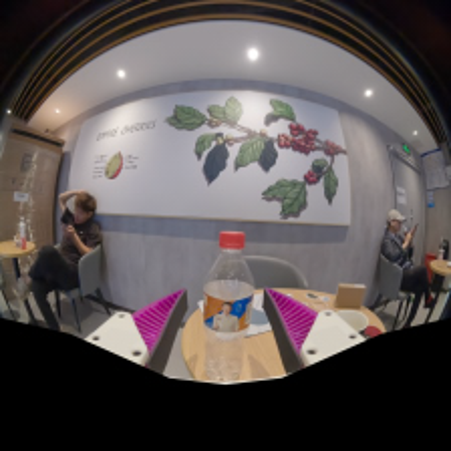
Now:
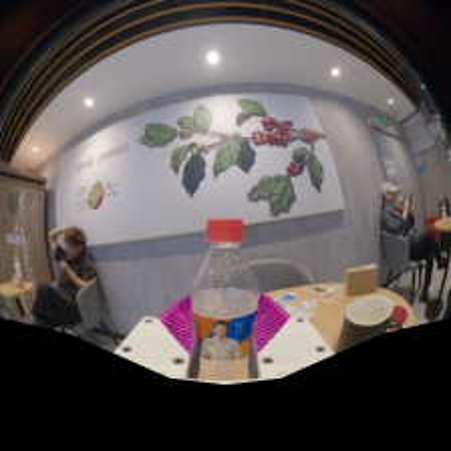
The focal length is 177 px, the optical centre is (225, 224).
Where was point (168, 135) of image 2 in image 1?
[196, 121]
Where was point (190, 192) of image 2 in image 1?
[208, 179]
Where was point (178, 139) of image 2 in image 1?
[205, 127]
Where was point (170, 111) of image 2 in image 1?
[201, 97]
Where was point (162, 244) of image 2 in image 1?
[172, 224]
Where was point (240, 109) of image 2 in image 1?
[270, 109]
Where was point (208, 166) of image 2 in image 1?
[230, 158]
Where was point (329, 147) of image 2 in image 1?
[347, 164]
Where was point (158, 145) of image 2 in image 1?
[184, 129]
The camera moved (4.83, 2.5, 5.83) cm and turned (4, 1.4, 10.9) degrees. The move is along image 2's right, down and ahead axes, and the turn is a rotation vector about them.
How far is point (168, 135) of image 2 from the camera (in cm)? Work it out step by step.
Match in image 1: (196, 121)
Lens distortion: too large to triangulate
Depth by eye ≈ 130.5 cm
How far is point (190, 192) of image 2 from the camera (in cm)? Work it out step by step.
Match in image 1: (208, 179)
Lens distortion: small
With the camera's turn undone = (208, 179) rotated by (-4, -1.4, -10.9) degrees = (197, 196)
Parallax in x = 197 − 190 = 7 px, too small to triangulate
Depth by eye ≈ 129.4 cm
